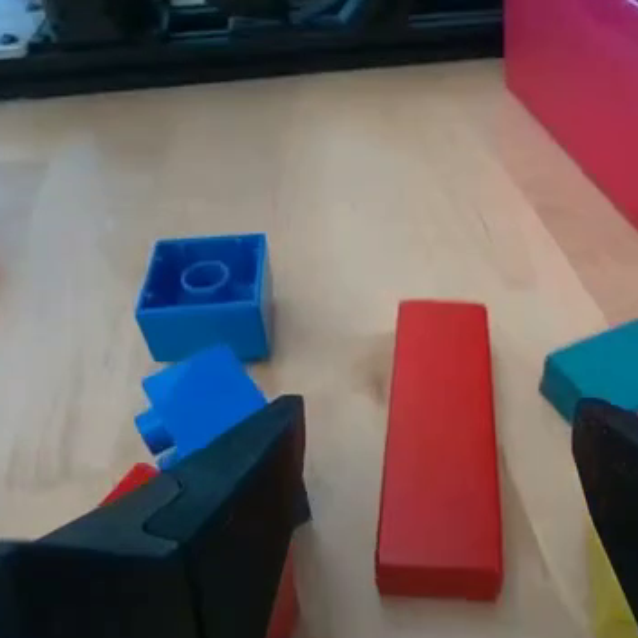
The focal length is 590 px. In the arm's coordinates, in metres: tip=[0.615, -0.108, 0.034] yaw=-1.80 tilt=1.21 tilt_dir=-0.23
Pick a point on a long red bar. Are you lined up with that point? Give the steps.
Long red bar: at (438, 443)
Where the gripper would land if it went straight down: (433, 489)
Gap right in the picture ≈ 0.002 m
Gap up in the picture ≈ 0.011 m
Picture right, in the arm's axes = (cos(yaw), sin(yaw)) = (cos(-1.80), sin(-1.80)) = (-0.227, -0.974)
Picture up, in the arm's axes = (-sin(yaw), cos(yaw)) = (0.974, -0.227)
Move = gap right × picture right + gap up × picture up = 0.002 × (-0.227, -0.974) + 0.011 × (0.974, -0.227) = (0.010, -0.004) m
Target = tip + move = (0.615, -0.108) + (0.010, -0.004) = (0.625, -0.112) m
Length of the move = √(0.010² + (-0.004)²) = 0.011 m
Lined up (within 0.02 m)? 0.011 < 0.02, so yes
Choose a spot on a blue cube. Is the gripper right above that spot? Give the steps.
Blue cube: at (203, 299)
Where the gripper would land if it went straight down: (433, 489)
Gap right in the picture ≈ -0.059 m
Gap up in the picture ≈ 0.053 m
Picture right, in the arm's axes = (cos(yaw), sin(yaw)) = (cos(-1.80), sin(-1.80)) = (-0.227, -0.974)
Picture up, in the arm's axes = (-sin(yaw), cos(yaw)) = (0.974, -0.227)
Move = gap right × picture right + gap up × picture up = -0.059 × (-0.227, -0.974) + 0.053 × (0.974, -0.227) = (0.065, 0.045) m
Target = tip + move = (0.615, -0.108) + (0.065, 0.045) = (0.680, -0.063) m
Length of the move = √(0.065² + 0.045²) = 0.079 m
Lined up (within 0.02 m)? 0.079 ≥ 0.02, so no
